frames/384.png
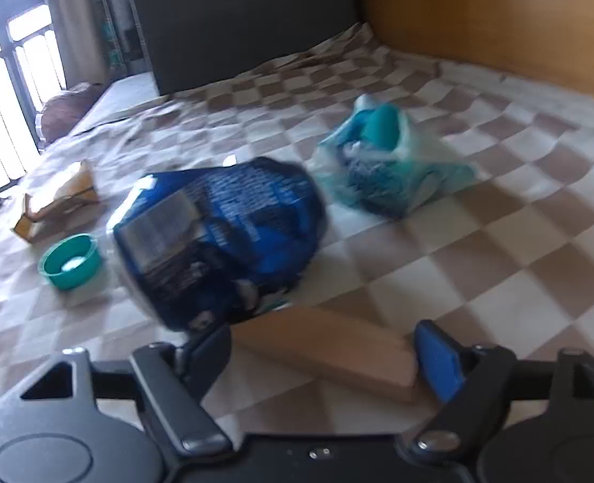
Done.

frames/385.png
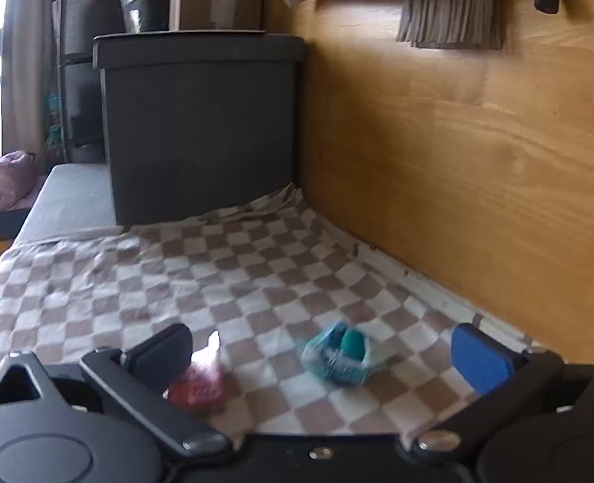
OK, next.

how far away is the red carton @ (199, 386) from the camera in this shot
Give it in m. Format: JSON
{"answer_m": 0.345}
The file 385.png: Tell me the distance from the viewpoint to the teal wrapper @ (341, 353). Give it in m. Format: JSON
{"answer_m": 0.352}
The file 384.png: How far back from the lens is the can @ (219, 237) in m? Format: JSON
{"answer_m": 0.184}
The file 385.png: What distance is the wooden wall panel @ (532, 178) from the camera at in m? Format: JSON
{"answer_m": 0.337}
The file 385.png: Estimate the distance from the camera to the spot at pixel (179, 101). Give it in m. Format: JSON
{"answer_m": 0.625}
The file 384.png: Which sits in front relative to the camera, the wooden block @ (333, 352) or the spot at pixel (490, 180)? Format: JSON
{"answer": "wooden block @ (333, 352)"}
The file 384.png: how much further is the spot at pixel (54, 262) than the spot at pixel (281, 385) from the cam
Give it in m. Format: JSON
{"answer_m": 0.108}
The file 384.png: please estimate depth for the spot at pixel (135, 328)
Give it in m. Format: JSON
{"answer_m": 0.210}
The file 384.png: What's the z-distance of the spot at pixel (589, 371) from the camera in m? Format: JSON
{"answer_m": 0.071}
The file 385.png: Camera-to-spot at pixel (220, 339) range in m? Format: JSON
{"answer_m": 0.442}
